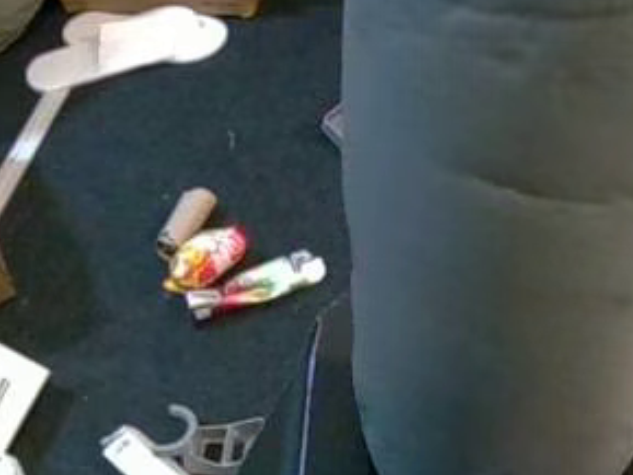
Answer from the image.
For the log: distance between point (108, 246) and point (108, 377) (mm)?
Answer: My estimate is 186 millimetres.
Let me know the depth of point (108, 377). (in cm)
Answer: About 99.8 centimetres.
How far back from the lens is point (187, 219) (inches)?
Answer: Roughly 43.0 inches from the viewpoint.
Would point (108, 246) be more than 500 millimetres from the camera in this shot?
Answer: Yes
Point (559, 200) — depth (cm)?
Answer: It's about 6.0 centimetres away.
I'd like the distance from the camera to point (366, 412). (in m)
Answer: Around 0.068 metres.
